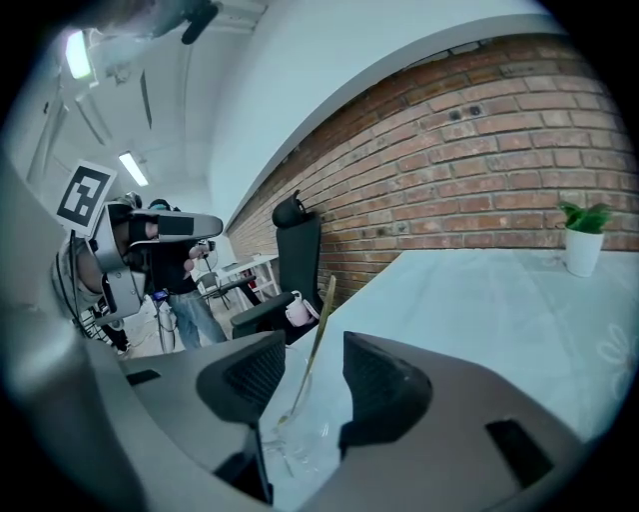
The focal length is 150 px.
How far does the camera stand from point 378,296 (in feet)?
1.109

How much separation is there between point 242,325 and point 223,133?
213.9 cm

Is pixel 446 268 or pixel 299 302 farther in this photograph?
pixel 299 302

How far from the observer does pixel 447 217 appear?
0.412 meters

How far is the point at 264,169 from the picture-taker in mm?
937

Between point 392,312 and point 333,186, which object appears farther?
point 333,186

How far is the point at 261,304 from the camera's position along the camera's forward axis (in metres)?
0.507

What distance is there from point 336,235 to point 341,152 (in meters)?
0.424

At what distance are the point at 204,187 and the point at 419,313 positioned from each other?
15.345 feet

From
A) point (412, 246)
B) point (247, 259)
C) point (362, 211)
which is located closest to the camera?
point (412, 246)

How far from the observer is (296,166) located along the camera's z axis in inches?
34.54

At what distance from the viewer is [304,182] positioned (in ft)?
2.884

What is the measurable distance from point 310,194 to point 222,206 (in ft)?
7.453

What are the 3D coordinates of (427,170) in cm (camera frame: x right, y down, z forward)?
(37.8, -29.5, 40.8)

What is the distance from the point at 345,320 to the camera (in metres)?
0.292

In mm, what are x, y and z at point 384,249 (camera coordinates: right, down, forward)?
(300, -32, 639)

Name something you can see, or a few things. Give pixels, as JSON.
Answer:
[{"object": "cup", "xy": [296, 439]}, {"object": "gold-coloured spoon", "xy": [319, 334]}]

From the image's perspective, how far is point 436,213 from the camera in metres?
0.436
